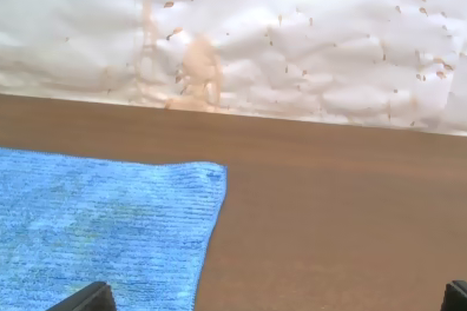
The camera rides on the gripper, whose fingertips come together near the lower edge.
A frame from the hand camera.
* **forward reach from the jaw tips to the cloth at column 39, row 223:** 0.21 metres
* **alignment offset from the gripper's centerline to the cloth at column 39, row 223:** left: 0.23 metres and down: 0.14 metres
